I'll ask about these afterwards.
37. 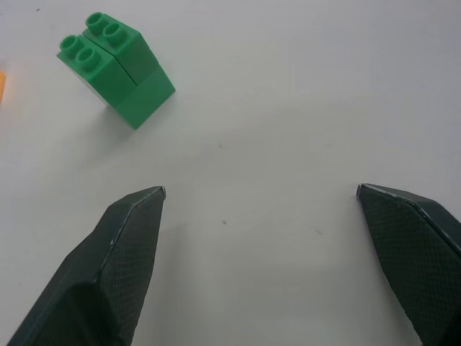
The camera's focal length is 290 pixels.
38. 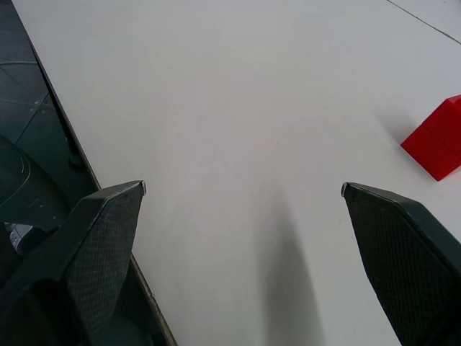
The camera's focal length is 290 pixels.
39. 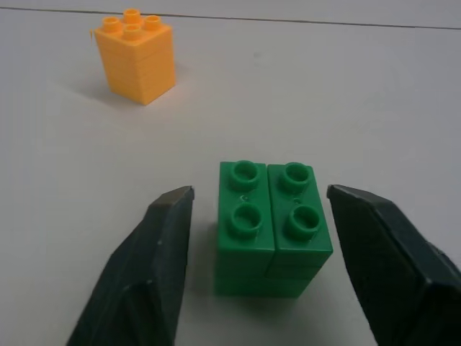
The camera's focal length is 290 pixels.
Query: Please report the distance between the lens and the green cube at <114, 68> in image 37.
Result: 120 millimetres
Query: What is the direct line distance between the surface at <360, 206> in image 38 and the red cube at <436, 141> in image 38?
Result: 105 millimetres
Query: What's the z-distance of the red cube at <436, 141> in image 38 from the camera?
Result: 158 millimetres
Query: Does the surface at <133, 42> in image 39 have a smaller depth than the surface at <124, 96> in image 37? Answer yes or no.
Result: no
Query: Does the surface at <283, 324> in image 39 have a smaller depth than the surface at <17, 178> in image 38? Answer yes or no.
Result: yes
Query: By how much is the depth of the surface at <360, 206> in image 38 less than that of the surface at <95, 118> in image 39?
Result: 71 millimetres
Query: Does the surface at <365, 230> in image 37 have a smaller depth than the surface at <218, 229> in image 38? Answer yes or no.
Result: yes
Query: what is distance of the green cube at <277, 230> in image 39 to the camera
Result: 79 millimetres
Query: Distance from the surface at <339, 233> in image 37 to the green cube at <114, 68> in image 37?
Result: 111 millimetres
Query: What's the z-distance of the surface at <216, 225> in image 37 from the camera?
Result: 107 millimetres
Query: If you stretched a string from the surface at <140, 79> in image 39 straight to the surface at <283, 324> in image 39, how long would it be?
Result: 142 millimetres
